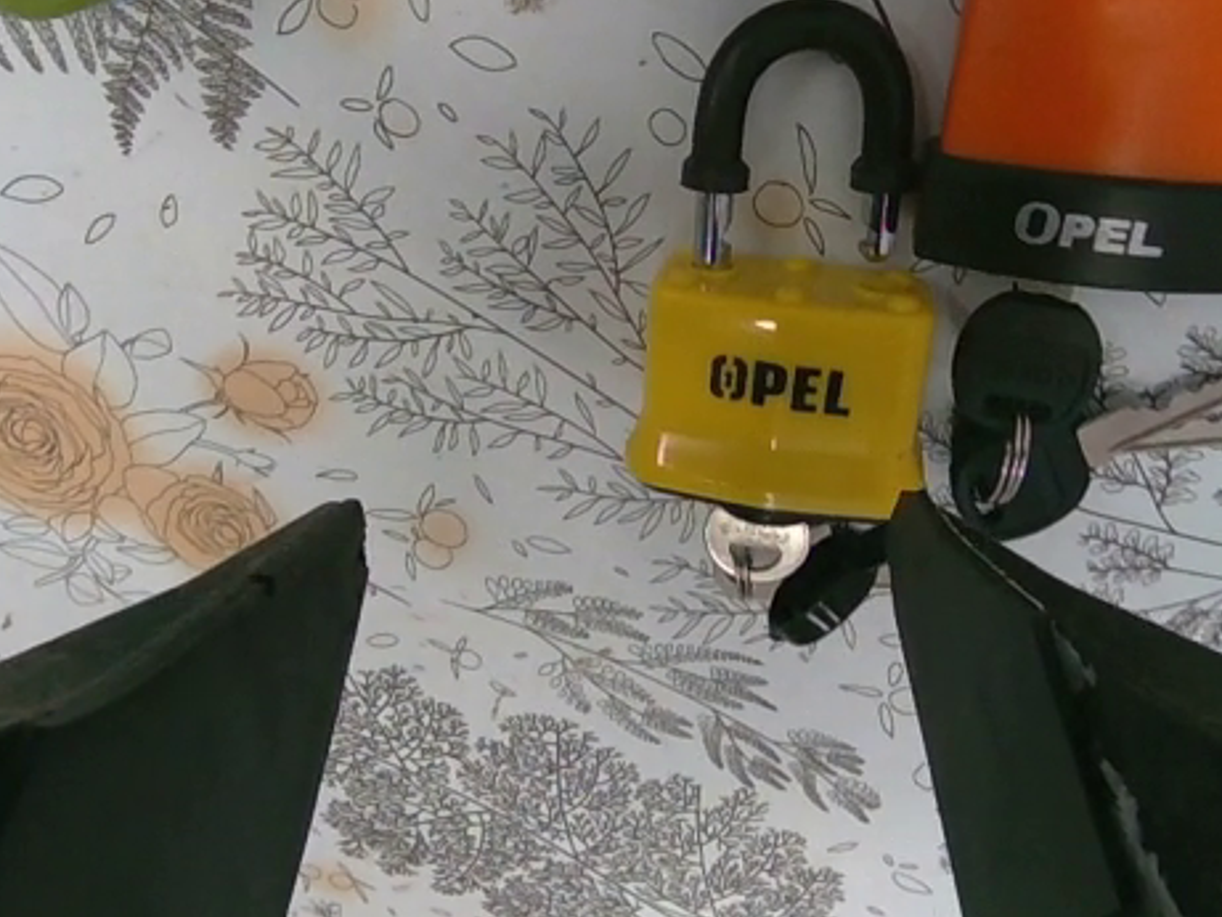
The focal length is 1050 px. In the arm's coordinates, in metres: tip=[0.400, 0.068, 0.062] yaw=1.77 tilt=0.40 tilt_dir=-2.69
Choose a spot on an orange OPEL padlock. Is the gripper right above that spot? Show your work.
Orange OPEL padlock: pixel (1114, 112)
Spot straight below the gripper: (644, 440)
Error right in the picture ≈ 0.063 m
Error up in the picture ≈ 0.055 m
Picture right, in the arm's axes = (cos(yaw), sin(yaw)) = (cos(1.77), sin(1.77)) = (-0.198, 0.980)
Picture up, in the arm's axes = (-sin(yaw), cos(yaw)) = (-0.980, -0.198)
Move = error right × picture right + error up × picture up = 0.063 × (-0.198, 0.980) + 0.055 × (-0.980, -0.198) = (-0.066, 0.051) m
Target = tip + move = (0.400, 0.068) + (-0.066, 0.051) = (0.334, 0.119) m
Distance to move = √((-0.066)² + 0.051²) = 0.083 m
Lined up (within 0.02 m)? 0.083 ≥ 0.02, so no
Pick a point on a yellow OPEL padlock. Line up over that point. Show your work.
Yellow OPEL padlock: pixel (788, 385)
Spot straight below the gripper: (644, 440)
Error right in the picture ≈ 0.022 m
Error up in the picture ≈ 0.013 m
Picture right, in the arm's axes = (cos(yaw), sin(yaw)) = (cos(1.77), sin(1.77)) = (-0.198, 0.980)
Picture up, in the arm's axes = (-sin(yaw), cos(yaw)) = (-0.980, -0.198)
Move = error right × picture right + error up × picture up = 0.022 × (-0.198, 0.980) + 0.013 × (-0.980, -0.198) = (-0.017, 0.019) m
Target = tip + move = (0.400, 0.068) + (-0.017, 0.019) = (0.383, 0.087) m
Distance to move = √((-0.017)² + 0.019²) = 0.025 m
Lined up to begin with (within 0.02 m)? 0.025 ≥ 0.02, so no
